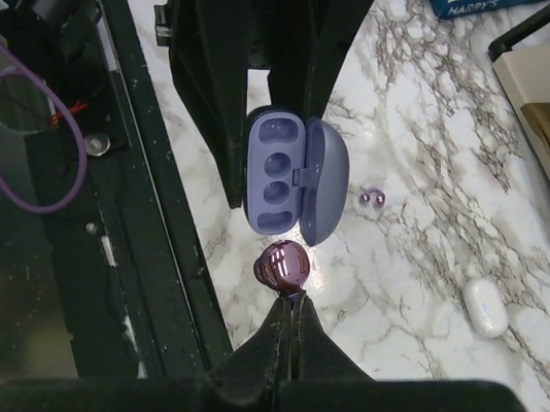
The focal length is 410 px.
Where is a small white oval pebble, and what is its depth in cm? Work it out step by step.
Location: (481, 294)
Opposite edges: (476, 278), (495, 336)
Apparent span = √((495 - 476)² + (336 - 278)²) = 61 px
Actual span ≈ 6.6 cm
Distance from the camera = focal length × actual span / apparent span = 410 × 6.6 / 61 = 44.4 cm
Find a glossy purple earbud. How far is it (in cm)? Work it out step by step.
Location: (282, 268)
Opposite edges: (263, 253), (307, 278)
Apparent span = √((307 - 263)² + (278 - 253)²) = 51 px
Actual span ≈ 1.7 cm
Distance from the camera = focal length × actual span / apparent span = 410 × 1.7 / 51 = 13.7 cm
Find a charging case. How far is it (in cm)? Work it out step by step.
Location: (299, 165)
Opposite edges: (289, 229), (302, 123)
Apparent span = √((302 - 289)² + (229 - 123)²) = 107 px
Actual span ≈ 5.5 cm
Distance from the camera = focal length × actual span / apparent span = 410 × 5.5 / 107 = 21.1 cm
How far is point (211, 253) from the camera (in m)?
0.455
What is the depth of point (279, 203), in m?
0.201
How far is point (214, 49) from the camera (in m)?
0.157
